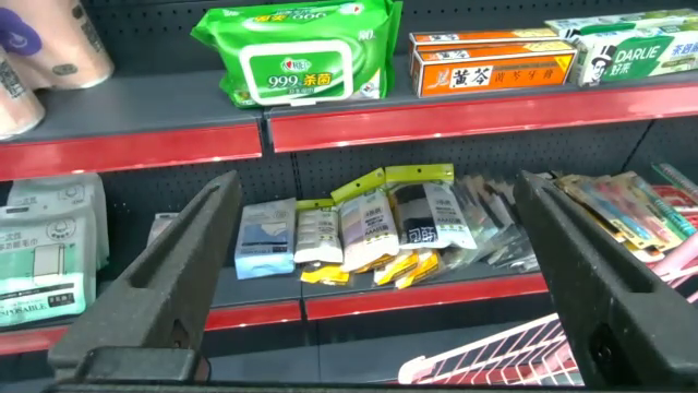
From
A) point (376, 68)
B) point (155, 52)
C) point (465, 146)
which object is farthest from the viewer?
point (465, 146)

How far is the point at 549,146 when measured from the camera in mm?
913

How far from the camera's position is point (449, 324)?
3.581 feet

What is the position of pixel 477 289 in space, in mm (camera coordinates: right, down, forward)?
(273, 195, 750)

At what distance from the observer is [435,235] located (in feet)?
2.304

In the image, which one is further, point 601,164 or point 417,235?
point 601,164

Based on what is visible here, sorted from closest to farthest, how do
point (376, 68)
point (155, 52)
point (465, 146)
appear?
point (376, 68), point (155, 52), point (465, 146)

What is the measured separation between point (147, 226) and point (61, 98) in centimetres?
43.5

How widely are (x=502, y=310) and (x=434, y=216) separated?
0.576 m

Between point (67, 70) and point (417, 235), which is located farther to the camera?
point (417, 235)

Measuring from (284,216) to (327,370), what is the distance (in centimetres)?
48.9

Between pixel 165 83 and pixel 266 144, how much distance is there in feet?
0.627

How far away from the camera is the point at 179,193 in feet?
2.822

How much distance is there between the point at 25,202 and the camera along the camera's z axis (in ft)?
2.497

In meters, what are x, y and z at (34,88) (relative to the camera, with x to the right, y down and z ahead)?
(-0.418, -0.144, 0.487)

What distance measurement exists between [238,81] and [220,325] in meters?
0.510

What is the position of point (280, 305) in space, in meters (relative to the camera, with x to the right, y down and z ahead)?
(-0.129, 0.217, 0.718)

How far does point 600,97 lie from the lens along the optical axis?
1.529 feet

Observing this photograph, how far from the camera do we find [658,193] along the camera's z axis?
3.228 ft

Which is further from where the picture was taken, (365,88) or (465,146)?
(465,146)

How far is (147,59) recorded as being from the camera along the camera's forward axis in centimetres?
55.8

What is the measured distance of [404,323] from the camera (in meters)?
1.076

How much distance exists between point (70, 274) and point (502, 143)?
975 mm
